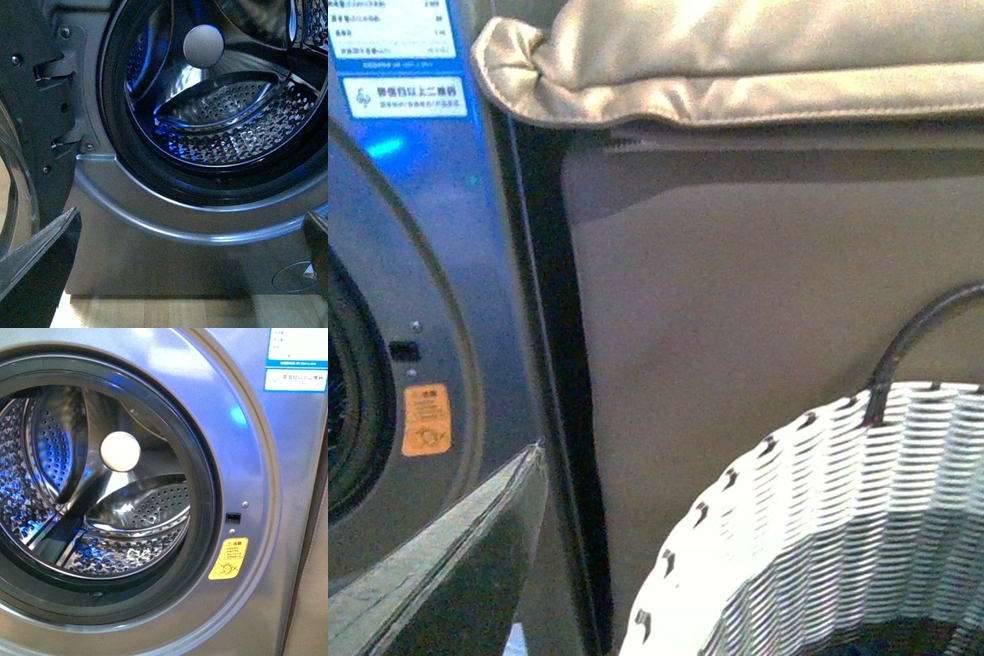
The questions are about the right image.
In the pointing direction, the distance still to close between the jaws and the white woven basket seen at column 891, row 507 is 21.8 cm.
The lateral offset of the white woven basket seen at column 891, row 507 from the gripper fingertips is 12.7 cm right.
